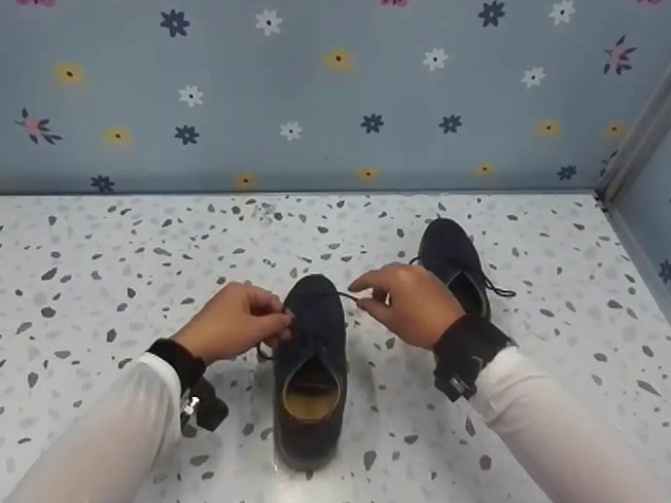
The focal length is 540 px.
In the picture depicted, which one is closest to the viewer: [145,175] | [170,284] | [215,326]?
[215,326]

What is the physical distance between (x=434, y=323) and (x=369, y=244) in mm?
320

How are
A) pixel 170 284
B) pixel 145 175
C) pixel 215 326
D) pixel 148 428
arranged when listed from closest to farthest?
pixel 148 428
pixel 215 326
pixel 170 284
pixel 145 175

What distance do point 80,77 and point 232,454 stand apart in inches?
21.79

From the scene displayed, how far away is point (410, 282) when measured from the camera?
58.9cm

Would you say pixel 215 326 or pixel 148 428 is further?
pixel 215 326

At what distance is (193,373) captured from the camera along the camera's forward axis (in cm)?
54.1

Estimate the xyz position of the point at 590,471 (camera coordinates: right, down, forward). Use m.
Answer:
(0.208, 0.179, 0.452)

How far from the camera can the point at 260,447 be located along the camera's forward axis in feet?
2.124

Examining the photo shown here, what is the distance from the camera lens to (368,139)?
89.6 cm

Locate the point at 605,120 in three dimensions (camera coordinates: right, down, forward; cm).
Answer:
(46.3, -22.4, 92.7)

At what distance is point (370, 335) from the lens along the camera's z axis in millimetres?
761

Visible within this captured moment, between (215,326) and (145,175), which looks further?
(145,175)

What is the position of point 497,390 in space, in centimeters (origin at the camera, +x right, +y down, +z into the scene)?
(15.3, 13.1, 51.8)

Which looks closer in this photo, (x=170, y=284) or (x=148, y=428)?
(x=148, y=428)

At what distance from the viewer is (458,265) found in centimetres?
74.1

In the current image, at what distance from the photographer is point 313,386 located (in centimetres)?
65.3

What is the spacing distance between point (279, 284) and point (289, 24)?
0.371 metres

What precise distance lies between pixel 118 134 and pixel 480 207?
2.008 feet

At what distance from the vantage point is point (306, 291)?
758mm

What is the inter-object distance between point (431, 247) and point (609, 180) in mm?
432

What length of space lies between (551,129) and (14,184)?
904mm

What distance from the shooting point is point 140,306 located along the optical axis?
2.488ft
